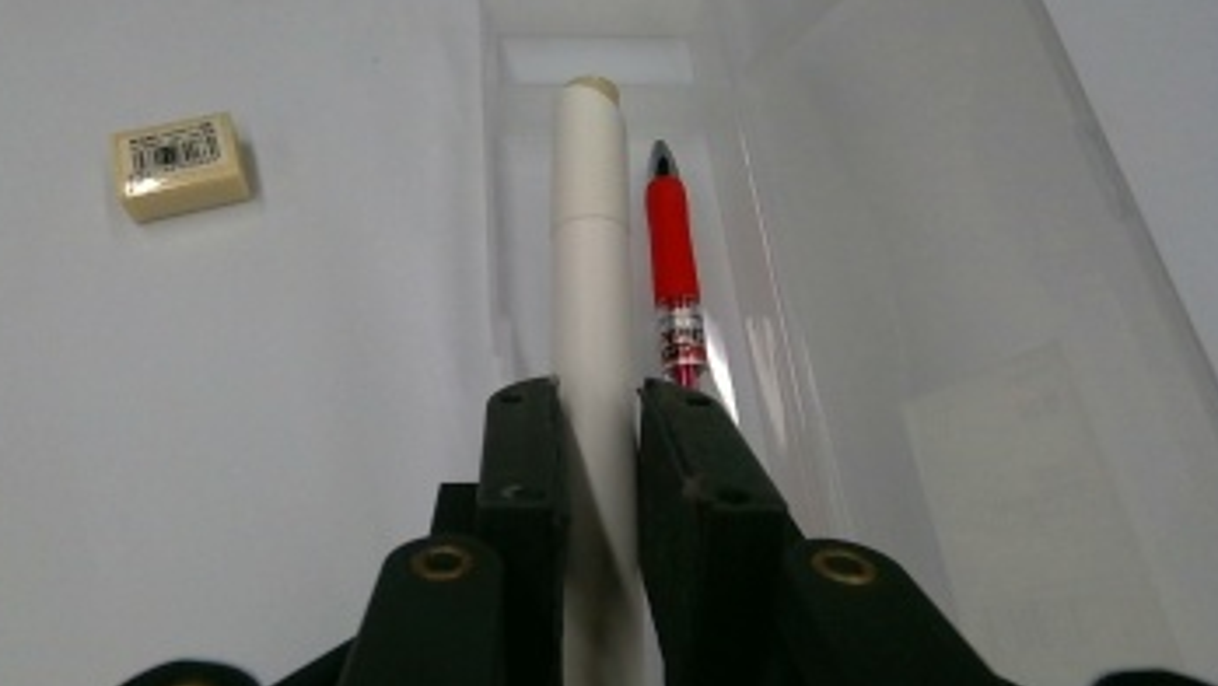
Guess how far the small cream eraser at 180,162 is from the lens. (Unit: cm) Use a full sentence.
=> The small cream eraser at 180,162 is at a depth of 20 cm.
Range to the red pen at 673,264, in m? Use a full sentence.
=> Relative to the camera, the red pen at 673,264 sits at a depth of 0.20 m.
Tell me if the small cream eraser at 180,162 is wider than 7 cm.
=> no
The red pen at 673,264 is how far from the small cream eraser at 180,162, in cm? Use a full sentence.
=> The real-world distance between the small cream eraser at 180,162 and the red pen at 673,264 is approximately 13 cm.
